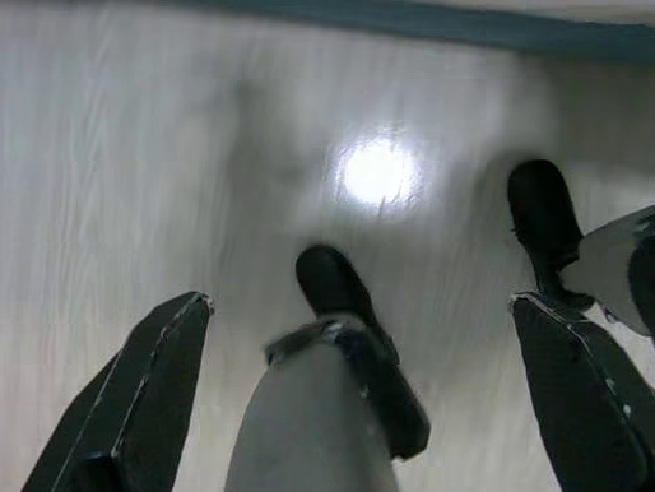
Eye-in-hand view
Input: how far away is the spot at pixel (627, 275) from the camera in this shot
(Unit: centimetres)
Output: 37.6
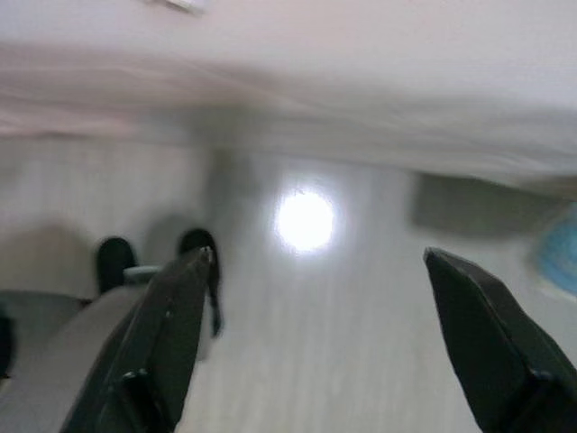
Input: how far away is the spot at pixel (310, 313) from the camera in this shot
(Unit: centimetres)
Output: 65.5
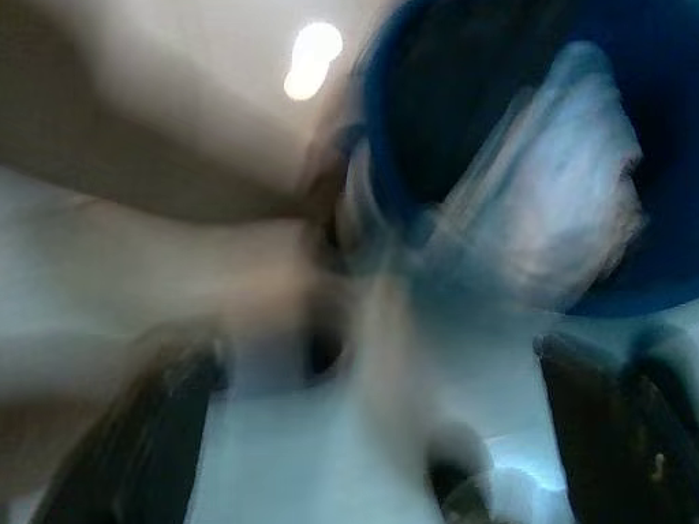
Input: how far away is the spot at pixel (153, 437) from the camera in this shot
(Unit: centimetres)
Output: 7.6
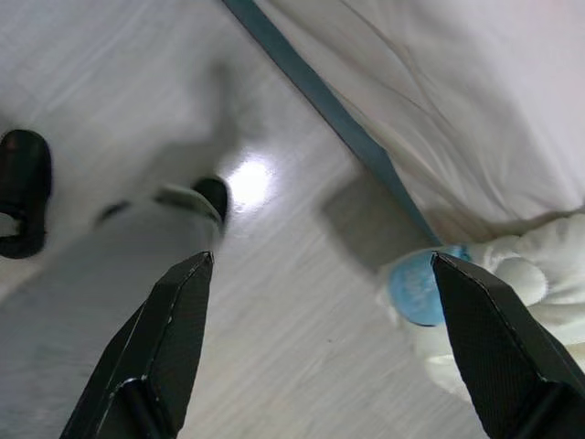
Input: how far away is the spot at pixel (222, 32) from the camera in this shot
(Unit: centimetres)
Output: 55.5
